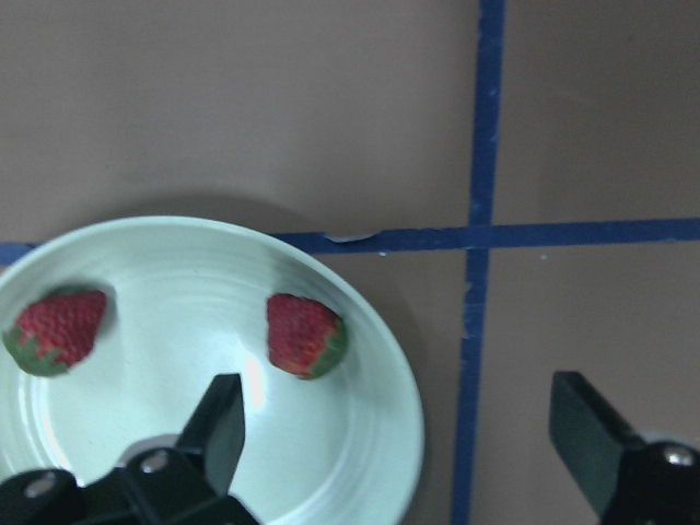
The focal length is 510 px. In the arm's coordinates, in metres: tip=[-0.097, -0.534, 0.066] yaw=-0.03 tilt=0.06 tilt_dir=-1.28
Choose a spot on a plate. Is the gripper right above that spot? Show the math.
Plate: at (331, 456)
Spot straight below the gripper: (389, 333)
Gap right in the image ≈ -0.025 m
Gap up in the image ≈ -0.070 m
Image right, in the arm's axes = (cos(yaw), sin(yaw)) = (cos(-0.03), sin(-0.03)) = (1.000, -0.030)
Image up, in the arm's axes = (-sin(yaw), cos(yaw)) = (0.030, 1.000)
Move = gap right × image right + gap up × image up = -0.025 × (1.000, -0.030) + (-0.070) × (0.030, 1.000) = (-0.027, -0.069) m
Goal = tip + move = (-0.097, -0.534) + (-0.027, -0.069) = (-0.124, -0.603) m
Length of the move = √((-0.027)² + (-0.069)²) = 0.074 m
Lined up (within 0.02 m)? 0.074 ≥ 0.02, so no
